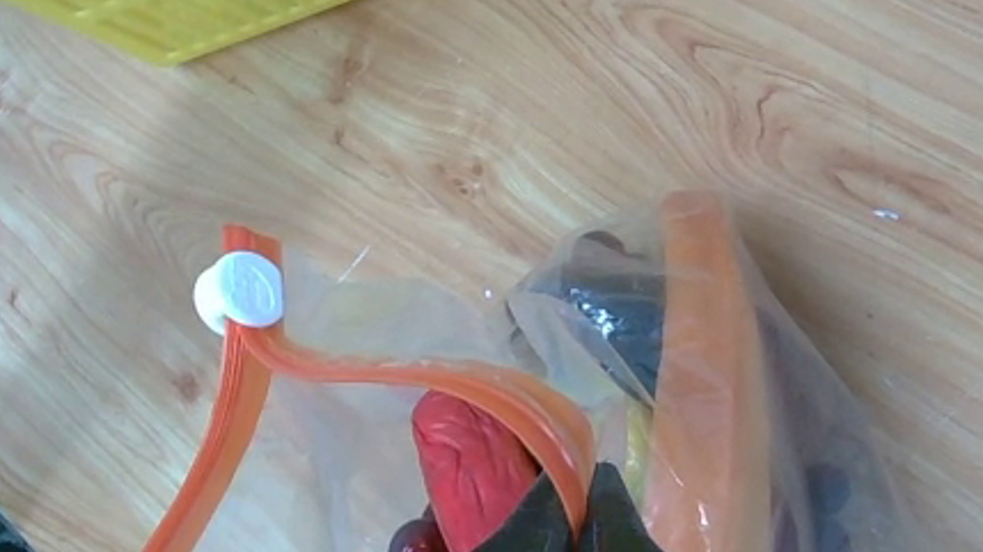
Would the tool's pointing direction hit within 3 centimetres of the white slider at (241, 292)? no
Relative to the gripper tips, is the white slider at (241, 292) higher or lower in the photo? higher
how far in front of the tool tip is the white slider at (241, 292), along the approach ~1.5 inches
